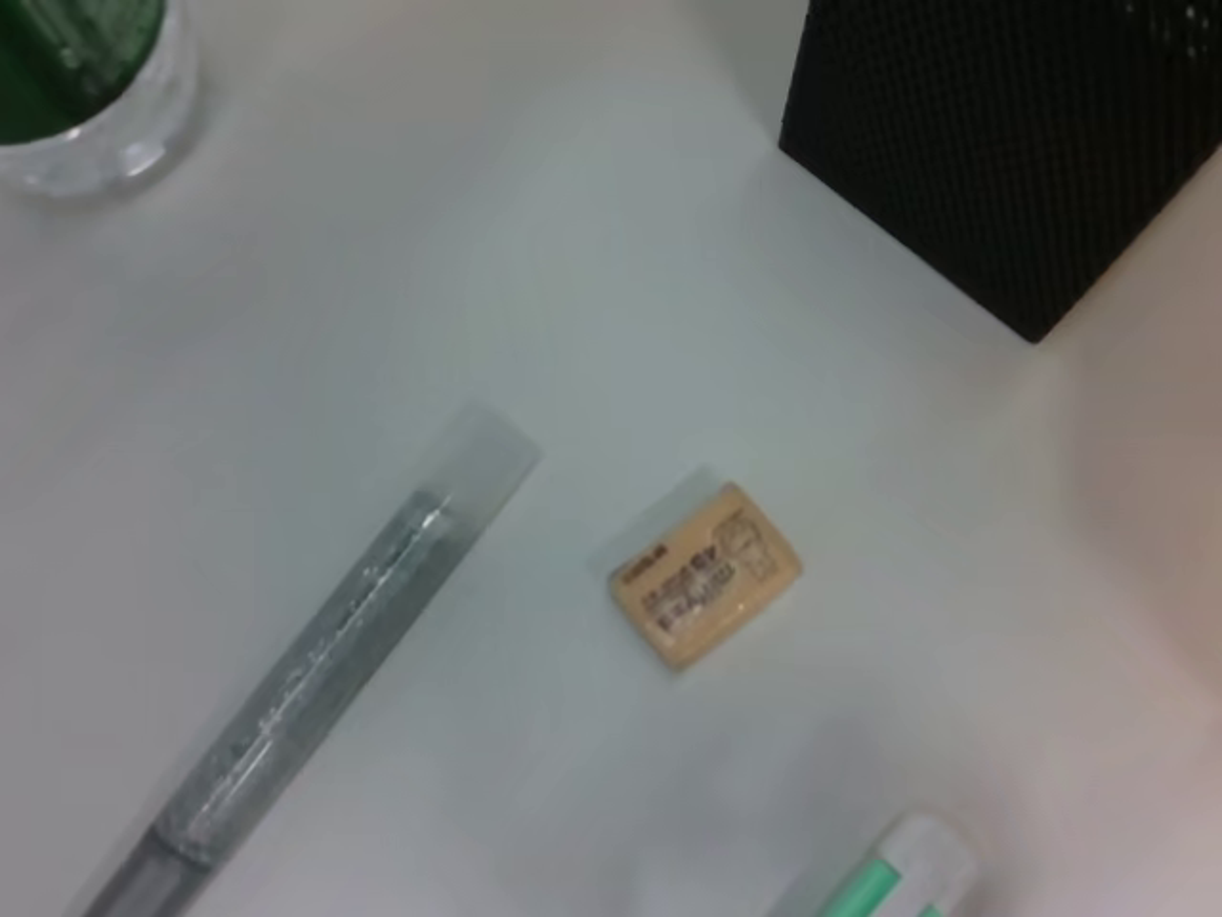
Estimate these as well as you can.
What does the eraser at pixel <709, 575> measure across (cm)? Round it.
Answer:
The eraser at pixel <709, 575>: about 2 centimetres.
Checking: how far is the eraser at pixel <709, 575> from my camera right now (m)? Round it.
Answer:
The depth is 0.22 metres.
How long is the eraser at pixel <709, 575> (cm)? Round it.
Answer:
It's 3 centimetres long.
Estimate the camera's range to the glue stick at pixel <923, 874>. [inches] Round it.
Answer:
It's roughly 8 inches from the lens.
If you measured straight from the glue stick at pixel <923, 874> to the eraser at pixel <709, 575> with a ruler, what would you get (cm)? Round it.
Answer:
Roughly 6 centimetres.
